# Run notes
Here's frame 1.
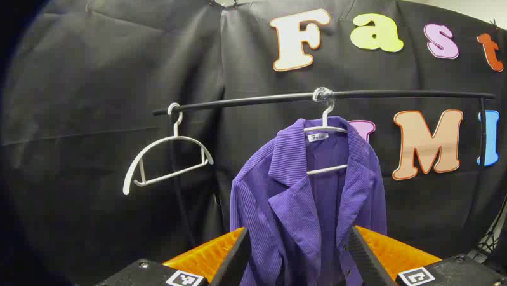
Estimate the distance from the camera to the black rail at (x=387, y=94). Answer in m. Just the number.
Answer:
0.337
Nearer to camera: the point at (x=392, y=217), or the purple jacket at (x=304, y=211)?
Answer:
purple jacket at (x=304, y=211)
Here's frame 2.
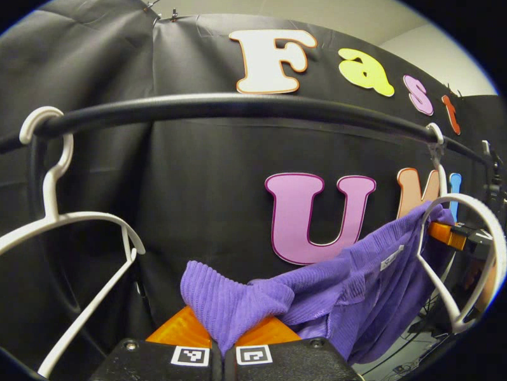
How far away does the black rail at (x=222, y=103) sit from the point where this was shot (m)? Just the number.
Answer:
0.101
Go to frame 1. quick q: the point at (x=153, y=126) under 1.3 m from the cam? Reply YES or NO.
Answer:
YES
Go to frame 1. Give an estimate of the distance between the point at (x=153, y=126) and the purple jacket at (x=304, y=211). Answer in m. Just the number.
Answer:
0.501
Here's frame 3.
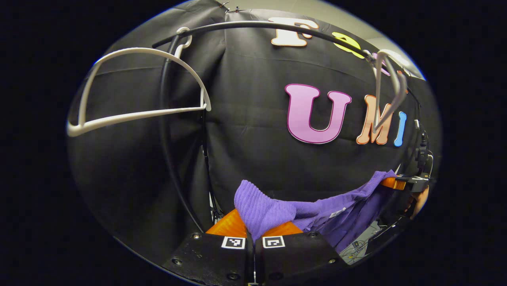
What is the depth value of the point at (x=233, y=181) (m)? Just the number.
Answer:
0.601
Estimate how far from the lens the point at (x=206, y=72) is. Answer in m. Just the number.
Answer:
0.365
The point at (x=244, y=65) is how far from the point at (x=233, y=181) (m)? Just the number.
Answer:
0.606
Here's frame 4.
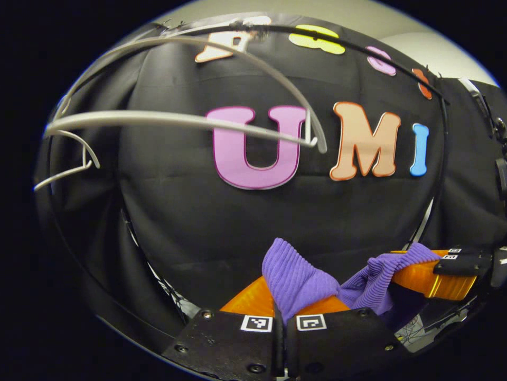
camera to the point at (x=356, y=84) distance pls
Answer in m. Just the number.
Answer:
0.382
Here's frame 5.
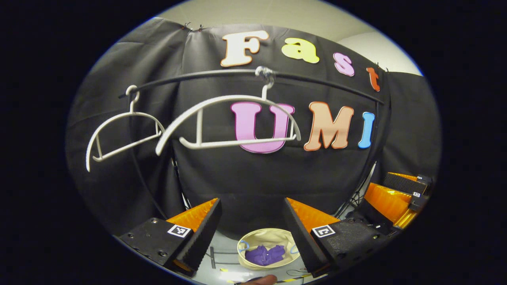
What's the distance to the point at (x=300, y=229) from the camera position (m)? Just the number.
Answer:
0.077
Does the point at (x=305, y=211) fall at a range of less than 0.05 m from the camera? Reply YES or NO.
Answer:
NO
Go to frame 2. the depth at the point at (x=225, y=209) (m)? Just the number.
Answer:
0.472
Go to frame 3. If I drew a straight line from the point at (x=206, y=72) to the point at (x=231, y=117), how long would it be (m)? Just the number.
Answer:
0.230
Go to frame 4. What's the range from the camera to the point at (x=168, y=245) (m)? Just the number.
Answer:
0.540
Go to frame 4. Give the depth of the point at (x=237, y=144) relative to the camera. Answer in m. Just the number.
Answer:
0.479
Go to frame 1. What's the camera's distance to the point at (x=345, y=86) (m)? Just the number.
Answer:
0.658
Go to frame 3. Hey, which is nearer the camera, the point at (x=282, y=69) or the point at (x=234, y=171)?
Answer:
point at (x=282, y=69)
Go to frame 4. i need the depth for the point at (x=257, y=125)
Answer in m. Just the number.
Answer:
0.462
